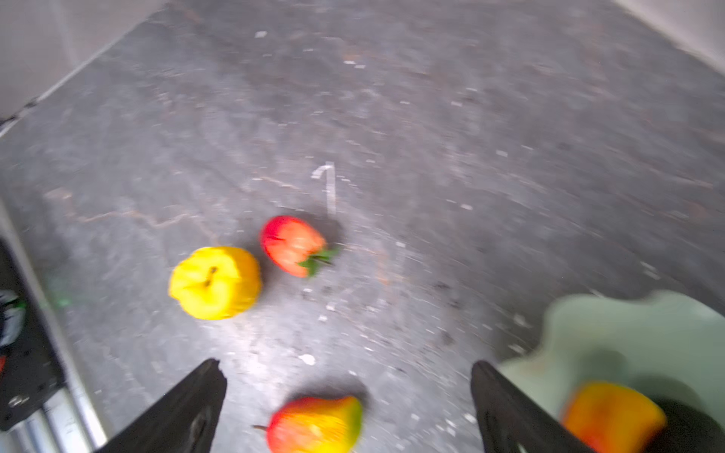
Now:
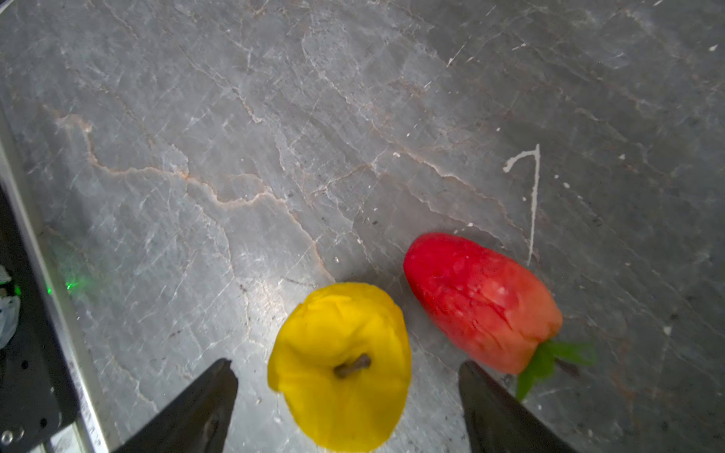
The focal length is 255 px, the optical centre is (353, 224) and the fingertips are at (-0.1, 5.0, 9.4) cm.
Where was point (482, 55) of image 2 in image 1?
[298, 120]
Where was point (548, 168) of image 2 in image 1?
[336, 173]
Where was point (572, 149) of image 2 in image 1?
[347, 161]
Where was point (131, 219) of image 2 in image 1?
[99, 246]
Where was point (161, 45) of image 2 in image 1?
[115, 138]
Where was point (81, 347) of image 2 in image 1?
[66, 336]
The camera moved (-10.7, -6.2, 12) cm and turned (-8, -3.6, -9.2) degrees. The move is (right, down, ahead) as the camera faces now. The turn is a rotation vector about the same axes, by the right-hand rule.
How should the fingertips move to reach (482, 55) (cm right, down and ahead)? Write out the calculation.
In image 1: (298, 120)
Lens distortion: small
Without the rotation = (298, 120) rotated by (8, 3.6, 9.2) degrees = (332, 70)
Parallax in x = 332 - 482 = -150 px
Pixels from centre = 332 - 353 = -21 px
Depth = (focal length · move right - pixels from centre · move ahead) / parallax = (255 · (-10.7) - (-21) · 12) / (-150) = (-2728.5 - (-252)) / (-150) = -2476.5 / (-150) = 16.5 cm
Right of the camera ≈ 8.4 cm
Down from the camera ≈ -10.3 cm
From the fingertips = (right, down, depth) - fingertips = (8.4, -10.3, 16.5) - (-0.1, 5.0, 9.4) = (8.5, -15.3, 7.1) cm
If I closed now, would that point be between the fingertips? no
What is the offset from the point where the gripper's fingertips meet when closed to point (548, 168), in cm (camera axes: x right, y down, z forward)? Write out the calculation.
In image 1: (336, 173)
Lens distortion: small
Without the rotation = (336, 173) rotated by (8, 3.6, 9.2) degrees = (363, 134)
Parallax in x = 363 - 548 = -185 px
Pixels from centre = 363 - 353 = 10 px
Depth = (focal length · move right - pixels from centre · move ahead) / parallax = (255 · (-10.7) - 10 · 12) / (-185) = (-2728.5 - 120) / (-185) = -2848.5 / (-185) = 15.4 cm
Right of the camera ≈ 11.9 cm
Down from the camera ≈ -3.2 cm
From the fingertips = (right, down, depth) - fingertips = (11.9, -3.2, 15.4) - (-0.1, 5.0, 9.4) = (12.0, -8.2, 6.0) cm
If I closed now, would that point be between the fingertips? no
